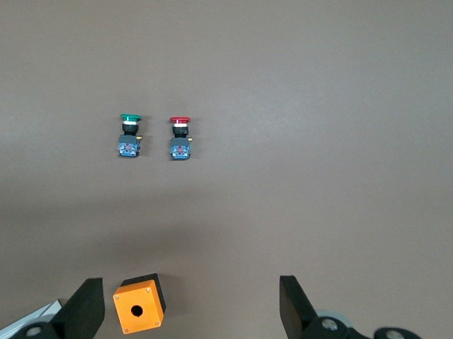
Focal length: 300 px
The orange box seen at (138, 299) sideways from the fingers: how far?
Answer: Left: 120mm
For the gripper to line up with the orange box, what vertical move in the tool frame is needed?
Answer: Down: 213mm
